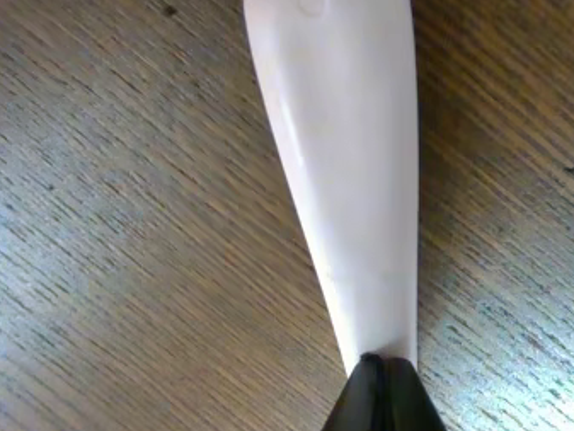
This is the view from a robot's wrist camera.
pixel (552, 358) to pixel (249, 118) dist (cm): 6.5
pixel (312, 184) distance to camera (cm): 8.0
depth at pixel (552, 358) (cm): 9.0
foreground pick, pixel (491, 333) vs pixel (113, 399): pixel (491, 333)
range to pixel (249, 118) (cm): 8.8
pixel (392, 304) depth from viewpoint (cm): 8.7
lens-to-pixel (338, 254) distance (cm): 8.4
